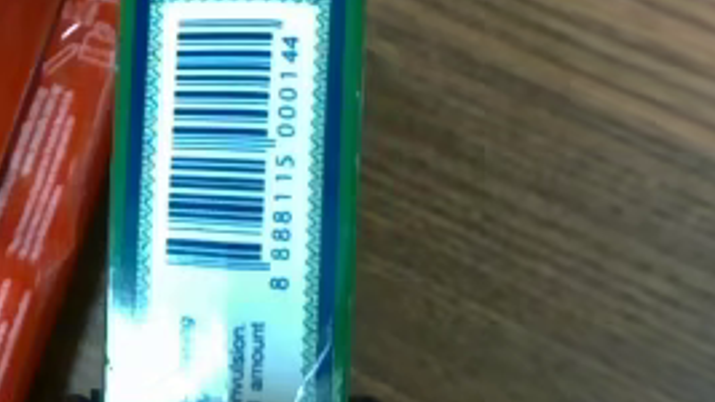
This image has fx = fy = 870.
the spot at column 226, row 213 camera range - 81 mm
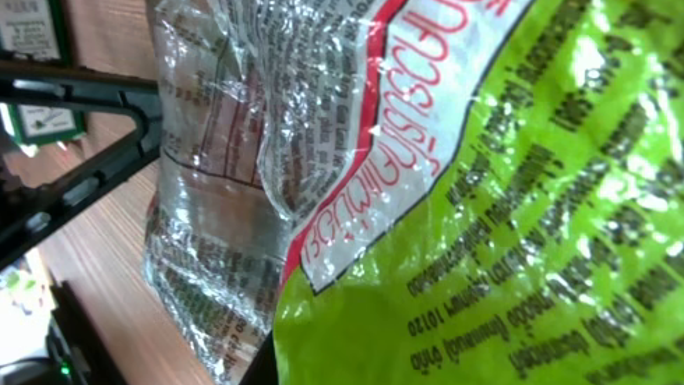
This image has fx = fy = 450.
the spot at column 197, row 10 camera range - 106 mm
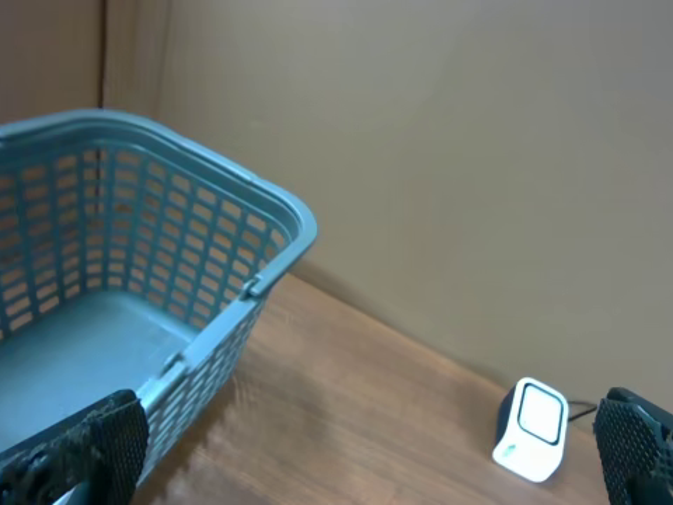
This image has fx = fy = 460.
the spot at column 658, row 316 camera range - 633 mm
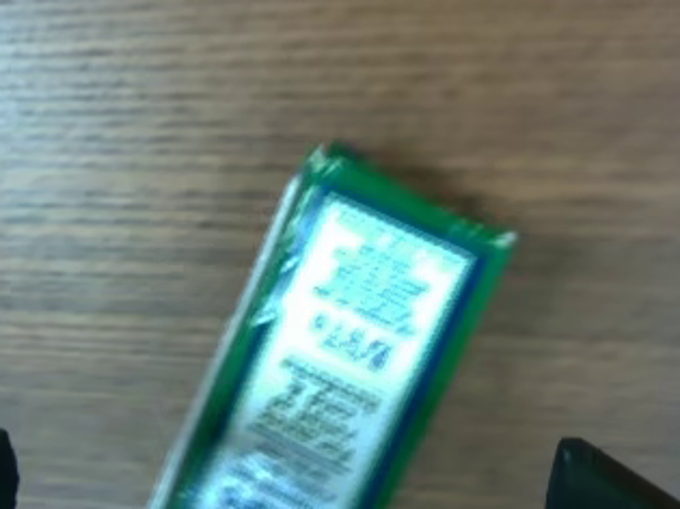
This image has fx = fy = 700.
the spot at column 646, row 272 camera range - 128 mm
